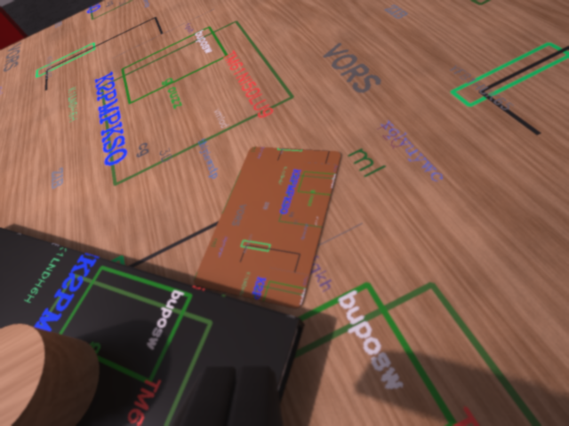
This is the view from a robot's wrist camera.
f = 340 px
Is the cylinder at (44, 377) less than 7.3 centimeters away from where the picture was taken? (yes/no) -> No.
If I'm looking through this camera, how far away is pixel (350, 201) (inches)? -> About 6.4 inches.
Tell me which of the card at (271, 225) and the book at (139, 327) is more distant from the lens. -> The card.
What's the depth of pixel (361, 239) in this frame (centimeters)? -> About 15.0 centimeters.
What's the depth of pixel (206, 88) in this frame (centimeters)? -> About 24.0 centimeters.
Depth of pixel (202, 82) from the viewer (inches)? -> About 9.7 inches.
